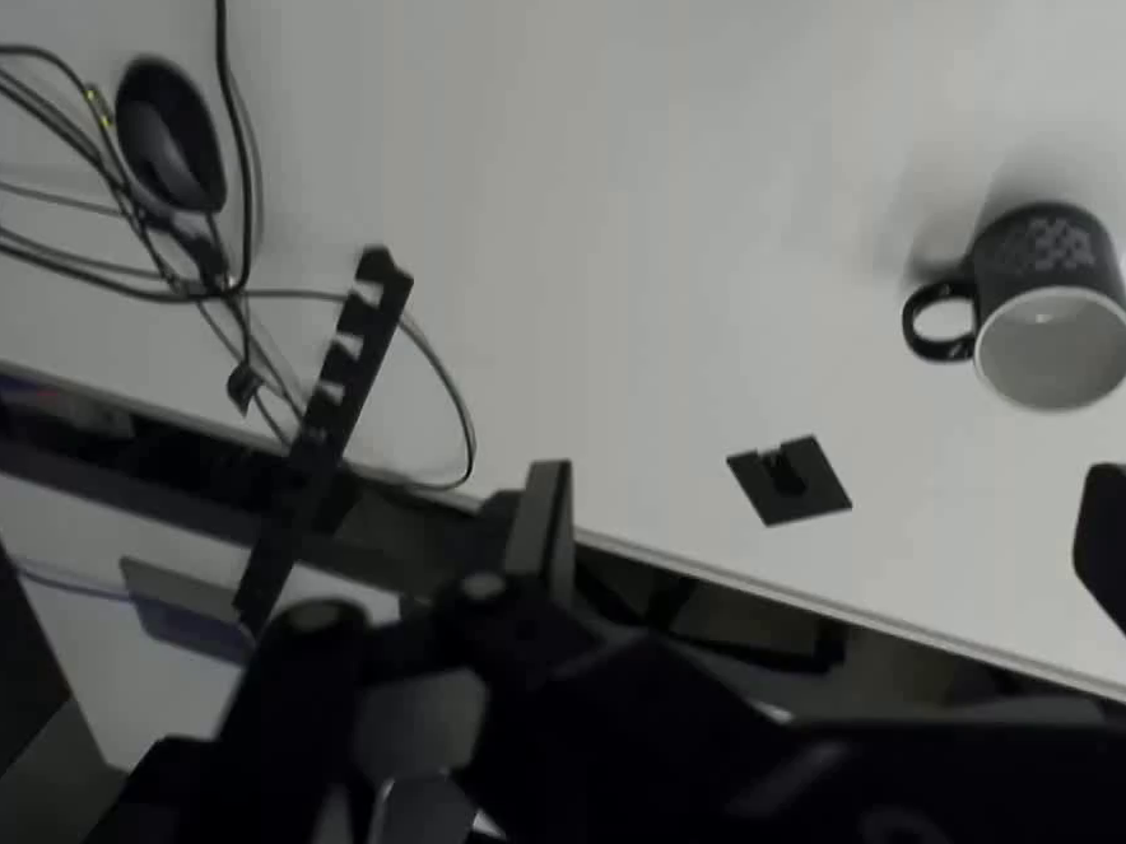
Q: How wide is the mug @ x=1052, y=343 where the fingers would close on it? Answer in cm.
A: ~9.8 cm
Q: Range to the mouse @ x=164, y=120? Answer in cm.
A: ~68.0 cm
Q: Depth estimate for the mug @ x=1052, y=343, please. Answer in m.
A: ~0.567 m
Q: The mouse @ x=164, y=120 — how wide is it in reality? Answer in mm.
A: ~68 mm
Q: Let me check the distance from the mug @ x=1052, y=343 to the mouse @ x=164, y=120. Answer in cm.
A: ~63.0 cm
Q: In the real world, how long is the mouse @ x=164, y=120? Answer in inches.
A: ~4.4 in
